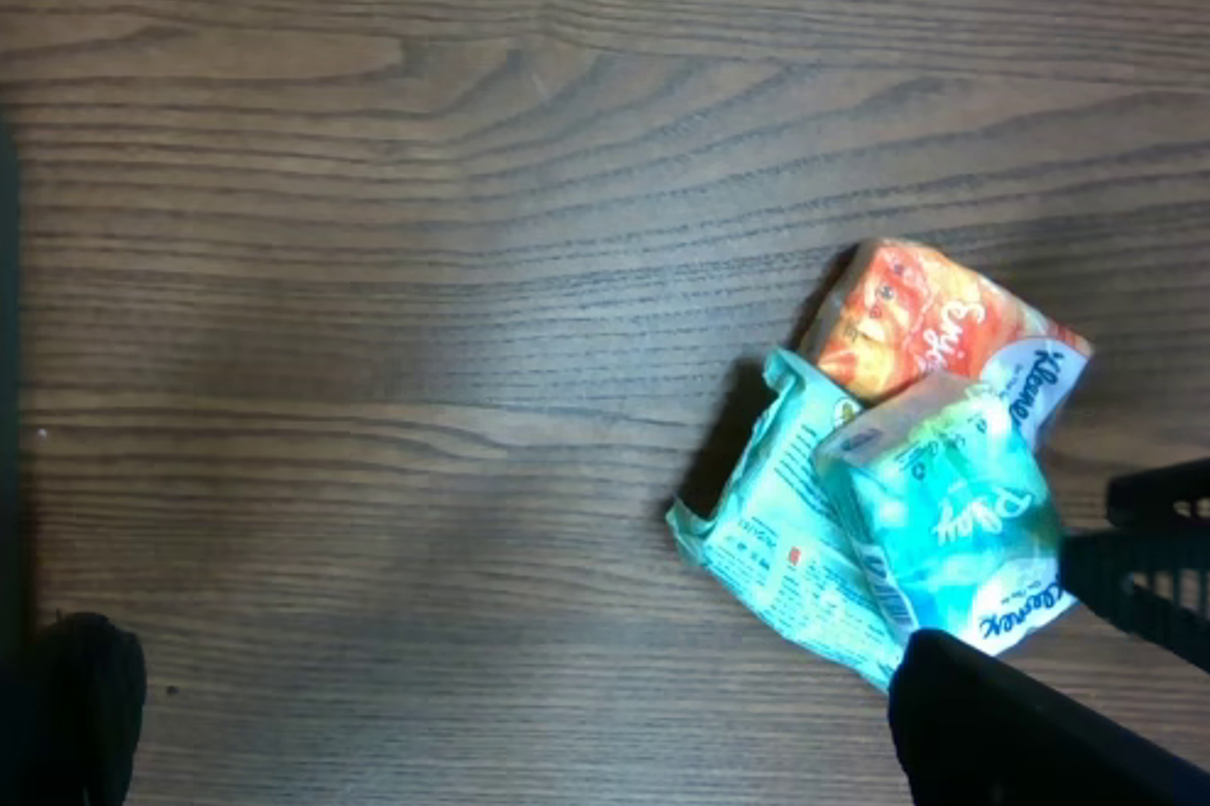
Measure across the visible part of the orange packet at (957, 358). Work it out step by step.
True size: about 8.0 cm
Endpoints: (834, 288), (1053, 413)
Size in the image = sqrt((1053 - 834)^2 + (413 - 288)^2) = 252 px
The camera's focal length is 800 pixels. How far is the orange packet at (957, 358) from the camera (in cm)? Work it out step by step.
Distance = focal length * true size / size in the image = 800 * 8.0 / 252 = 25.4 cm
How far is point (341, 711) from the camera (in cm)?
26.7
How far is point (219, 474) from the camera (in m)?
0.264
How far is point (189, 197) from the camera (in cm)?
26.4
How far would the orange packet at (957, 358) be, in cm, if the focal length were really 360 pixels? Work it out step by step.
Distance = focal length * true size / size in the image = 360 * 8.0 / 252 = 11.4 cm
